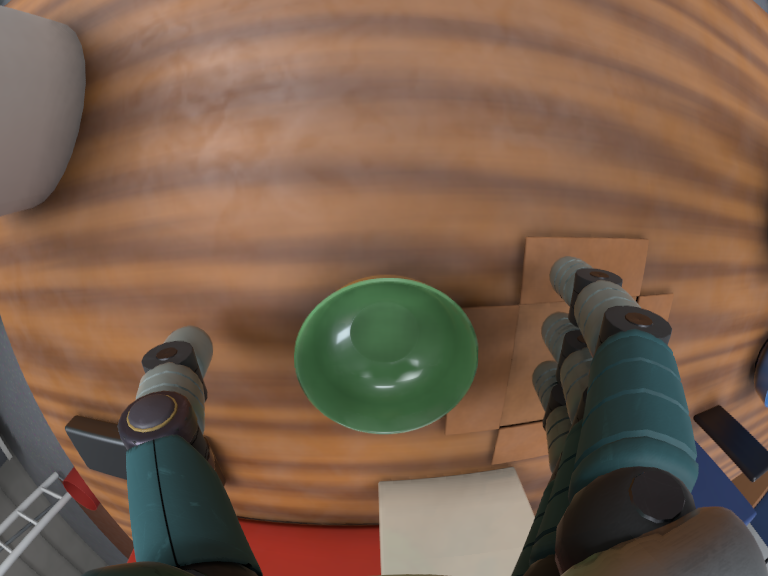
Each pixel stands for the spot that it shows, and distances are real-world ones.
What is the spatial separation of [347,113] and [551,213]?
15.4 centimetres

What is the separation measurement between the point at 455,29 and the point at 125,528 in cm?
77.6

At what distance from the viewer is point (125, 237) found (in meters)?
0.214

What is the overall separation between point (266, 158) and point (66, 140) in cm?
18.0

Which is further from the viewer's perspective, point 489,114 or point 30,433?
point 30,433

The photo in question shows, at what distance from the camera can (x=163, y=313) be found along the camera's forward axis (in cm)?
23.7

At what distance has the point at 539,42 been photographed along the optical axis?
0.179 meters

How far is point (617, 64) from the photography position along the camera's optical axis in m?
0.181

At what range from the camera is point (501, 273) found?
9.25 inches

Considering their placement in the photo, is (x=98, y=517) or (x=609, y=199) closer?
(x=609, y=199)

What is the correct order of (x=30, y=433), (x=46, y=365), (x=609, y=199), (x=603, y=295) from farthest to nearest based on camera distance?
1. (x=30, y=433)
2. (x=46, y=365)
3. (x=609, y=199)
4. (x=603, y=295)

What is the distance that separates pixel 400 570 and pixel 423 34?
38.4cm

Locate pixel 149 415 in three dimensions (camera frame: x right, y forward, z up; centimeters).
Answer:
(-8.9, 10.5, -4.9)

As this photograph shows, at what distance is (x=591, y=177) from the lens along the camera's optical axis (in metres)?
0.212

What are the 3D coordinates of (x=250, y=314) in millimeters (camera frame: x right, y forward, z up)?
(-97, 239, -19)

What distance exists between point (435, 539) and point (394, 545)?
0.035 m

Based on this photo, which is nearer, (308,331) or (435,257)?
(308,331)

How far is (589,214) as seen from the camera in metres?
0.221

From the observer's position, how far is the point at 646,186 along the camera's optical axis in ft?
0.701

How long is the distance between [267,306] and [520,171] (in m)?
0.199

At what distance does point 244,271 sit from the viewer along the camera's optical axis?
0.748 feet

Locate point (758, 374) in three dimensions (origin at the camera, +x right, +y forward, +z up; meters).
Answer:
(0.537, 0.273, -0.124)

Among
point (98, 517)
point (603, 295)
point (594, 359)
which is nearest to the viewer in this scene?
point (594, 359)
